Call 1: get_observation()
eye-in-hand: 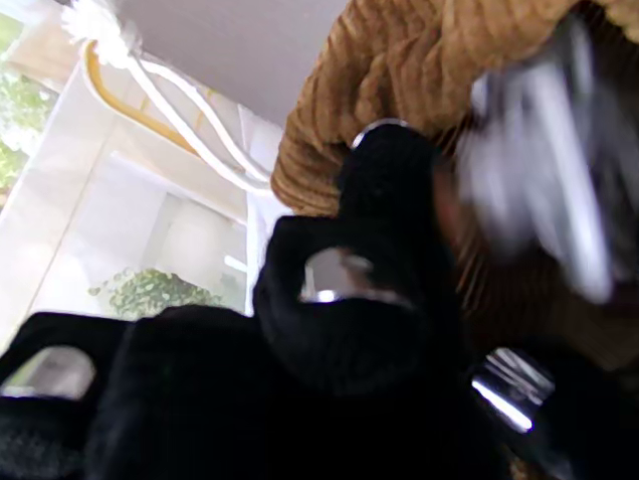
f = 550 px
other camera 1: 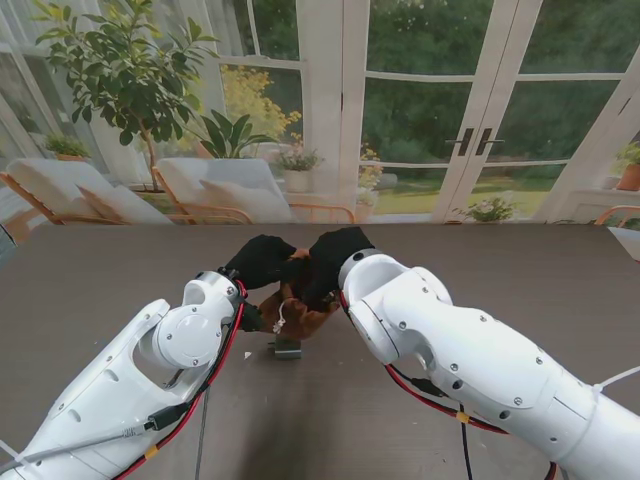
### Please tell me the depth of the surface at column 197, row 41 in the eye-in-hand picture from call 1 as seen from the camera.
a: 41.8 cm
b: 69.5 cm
a: 41.8 cm

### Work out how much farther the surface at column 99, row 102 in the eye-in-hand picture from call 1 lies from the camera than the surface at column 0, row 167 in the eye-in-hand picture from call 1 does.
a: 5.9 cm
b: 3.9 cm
a: 5.9 cm

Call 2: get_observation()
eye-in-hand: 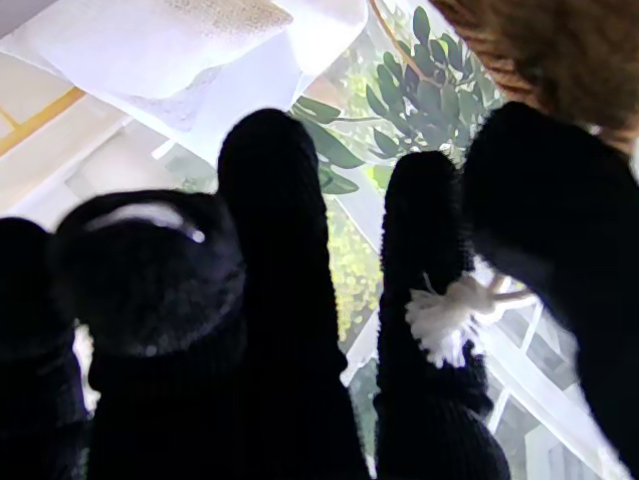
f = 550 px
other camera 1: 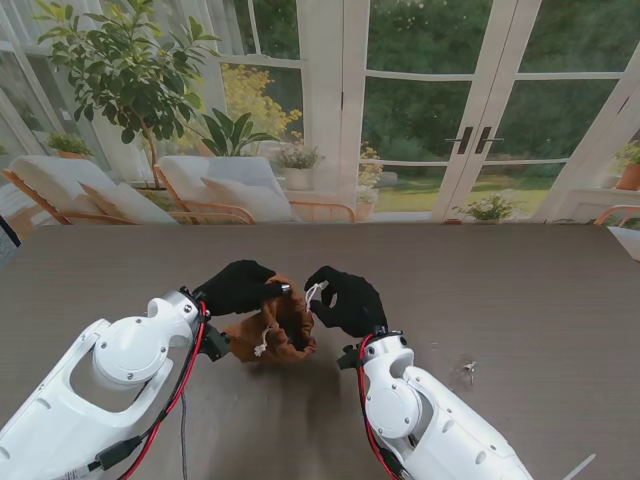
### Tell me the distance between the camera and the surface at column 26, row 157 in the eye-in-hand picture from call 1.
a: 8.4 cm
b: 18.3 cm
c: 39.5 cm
c: 39.5 cm

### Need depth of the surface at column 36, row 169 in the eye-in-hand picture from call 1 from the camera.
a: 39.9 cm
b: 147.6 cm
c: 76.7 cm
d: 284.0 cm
a: 39.9 cm

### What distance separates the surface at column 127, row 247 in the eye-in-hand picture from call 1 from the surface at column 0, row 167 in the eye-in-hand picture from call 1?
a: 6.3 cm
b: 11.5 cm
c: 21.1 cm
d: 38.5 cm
b: 11.5 cm

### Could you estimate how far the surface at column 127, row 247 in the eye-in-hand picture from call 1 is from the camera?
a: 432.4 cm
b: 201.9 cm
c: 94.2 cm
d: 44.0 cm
d: 44.0 cm

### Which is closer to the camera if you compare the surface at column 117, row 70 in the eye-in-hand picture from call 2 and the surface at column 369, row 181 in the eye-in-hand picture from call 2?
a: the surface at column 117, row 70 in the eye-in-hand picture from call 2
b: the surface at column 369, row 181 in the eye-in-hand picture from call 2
a: the surface at column 117, row 70 in the eye-in-hand picture from call 2

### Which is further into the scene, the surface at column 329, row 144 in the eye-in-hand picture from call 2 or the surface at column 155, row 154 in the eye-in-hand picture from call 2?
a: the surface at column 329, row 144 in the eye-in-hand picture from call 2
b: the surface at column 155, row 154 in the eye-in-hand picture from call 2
a: the surface at column 329, row 144 in the eye-in-hand picture from call 2

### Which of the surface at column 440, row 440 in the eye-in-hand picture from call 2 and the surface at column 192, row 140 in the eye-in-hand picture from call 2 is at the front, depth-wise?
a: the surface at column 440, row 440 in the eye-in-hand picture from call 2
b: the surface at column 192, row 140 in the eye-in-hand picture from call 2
a: the surface at column 440, row 440 in the eye-in-hand picture from call 2

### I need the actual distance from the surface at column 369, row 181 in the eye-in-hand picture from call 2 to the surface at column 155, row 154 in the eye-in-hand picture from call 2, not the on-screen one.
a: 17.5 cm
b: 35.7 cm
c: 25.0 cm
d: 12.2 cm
c: 25.0 cm

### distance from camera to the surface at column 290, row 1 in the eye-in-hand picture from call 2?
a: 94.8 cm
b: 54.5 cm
b: 54.5 cm

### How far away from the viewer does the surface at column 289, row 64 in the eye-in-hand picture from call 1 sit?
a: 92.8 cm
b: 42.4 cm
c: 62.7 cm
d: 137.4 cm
b: 42.4 cm

